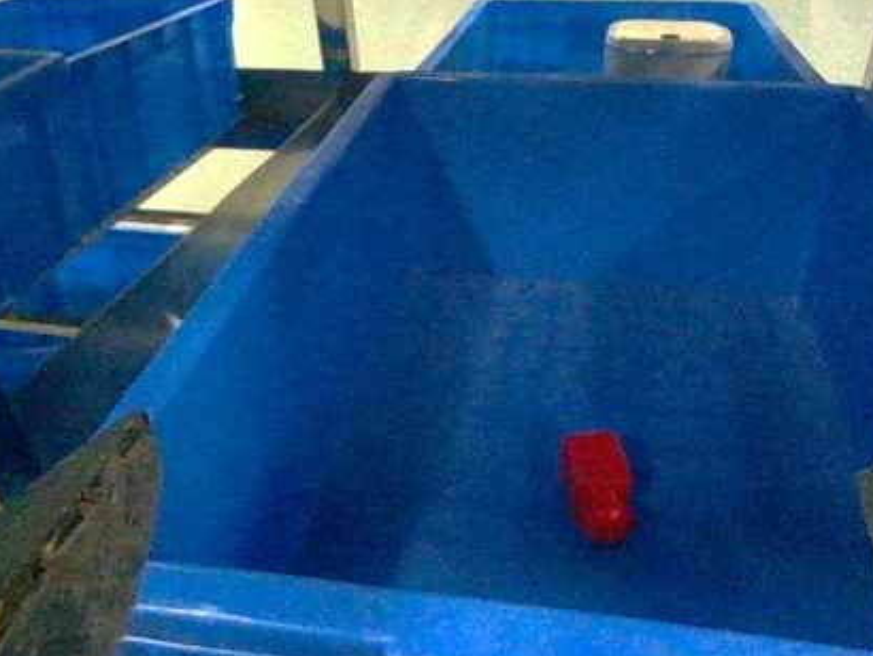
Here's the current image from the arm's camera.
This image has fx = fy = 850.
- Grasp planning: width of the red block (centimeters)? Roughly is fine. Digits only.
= 4
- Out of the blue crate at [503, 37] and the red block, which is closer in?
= red block
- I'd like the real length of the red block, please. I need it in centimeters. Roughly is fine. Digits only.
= 6
